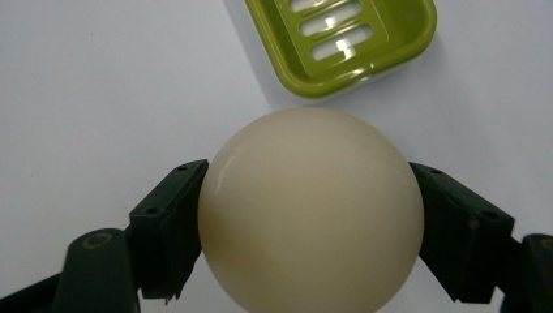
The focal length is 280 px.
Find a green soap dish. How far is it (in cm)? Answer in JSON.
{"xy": [337, 42], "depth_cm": 18.2}
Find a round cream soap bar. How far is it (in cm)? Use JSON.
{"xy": [312, 214], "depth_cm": 7.5}
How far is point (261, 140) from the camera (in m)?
0.077
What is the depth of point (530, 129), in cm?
18.1
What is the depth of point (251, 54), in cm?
19.0
